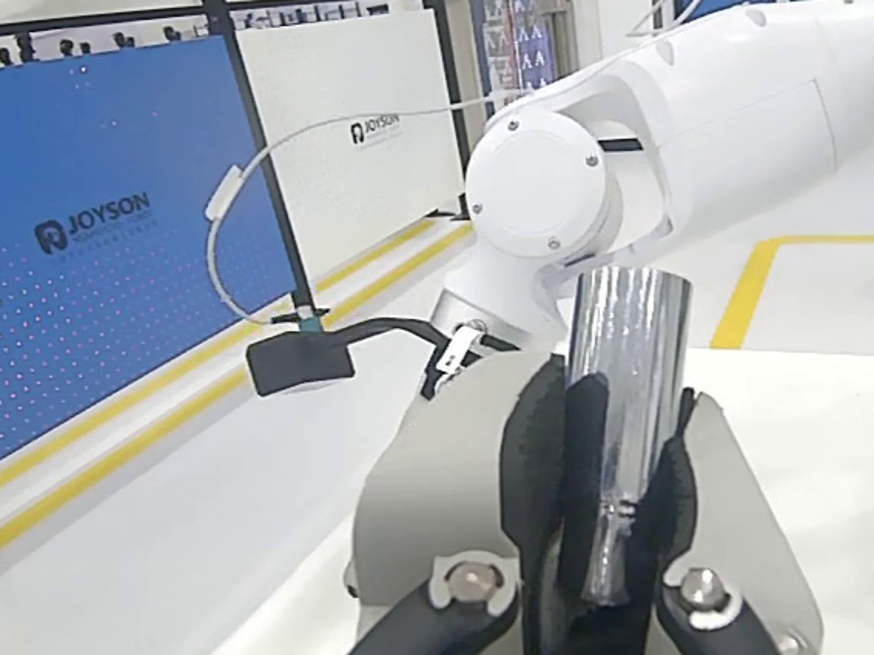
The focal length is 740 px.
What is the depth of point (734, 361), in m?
0.793
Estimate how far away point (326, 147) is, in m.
3.053
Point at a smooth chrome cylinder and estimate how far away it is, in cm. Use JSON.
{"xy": [628, 330], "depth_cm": 12.1}
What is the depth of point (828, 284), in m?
2.635
